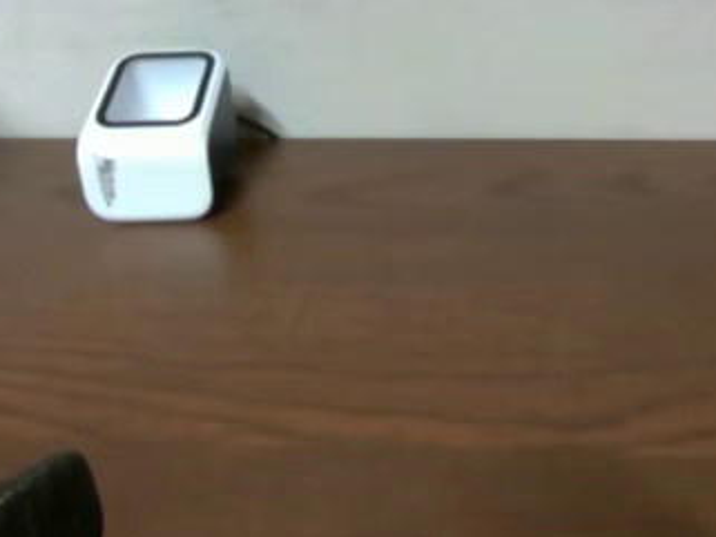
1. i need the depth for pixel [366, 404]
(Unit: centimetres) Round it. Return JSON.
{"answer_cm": 35}
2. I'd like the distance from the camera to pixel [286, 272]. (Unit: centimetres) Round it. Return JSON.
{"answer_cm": 45}
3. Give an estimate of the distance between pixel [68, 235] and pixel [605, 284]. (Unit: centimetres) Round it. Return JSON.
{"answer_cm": 36}
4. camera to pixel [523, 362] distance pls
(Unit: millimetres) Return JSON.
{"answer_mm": 358}
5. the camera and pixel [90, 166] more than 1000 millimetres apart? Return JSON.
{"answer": false}
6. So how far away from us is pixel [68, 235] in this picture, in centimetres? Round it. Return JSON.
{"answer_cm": 52}
